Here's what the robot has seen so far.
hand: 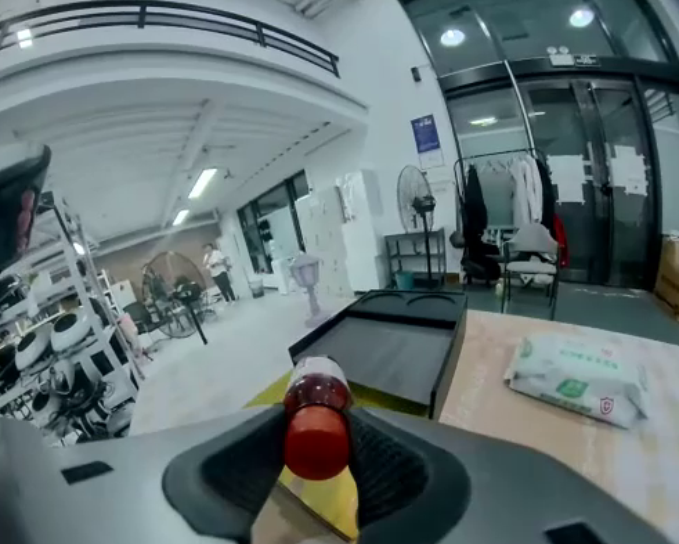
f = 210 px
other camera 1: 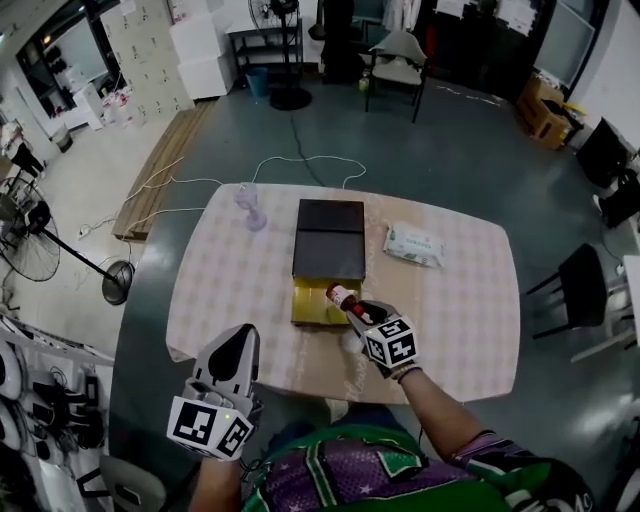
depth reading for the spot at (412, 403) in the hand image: 0.2 m.
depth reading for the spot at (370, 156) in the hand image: 3.1 m.
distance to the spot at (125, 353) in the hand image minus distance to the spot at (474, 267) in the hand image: -1.2 m.
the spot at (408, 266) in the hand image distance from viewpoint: 3.2 m.
